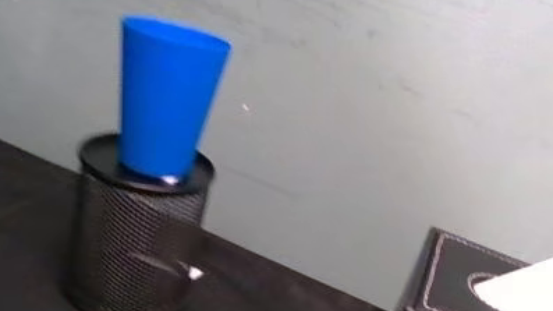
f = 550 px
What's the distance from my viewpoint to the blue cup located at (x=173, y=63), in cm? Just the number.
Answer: 28.9
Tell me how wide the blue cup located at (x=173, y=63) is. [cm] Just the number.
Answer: 4.9
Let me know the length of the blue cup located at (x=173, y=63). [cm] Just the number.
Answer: 9.3
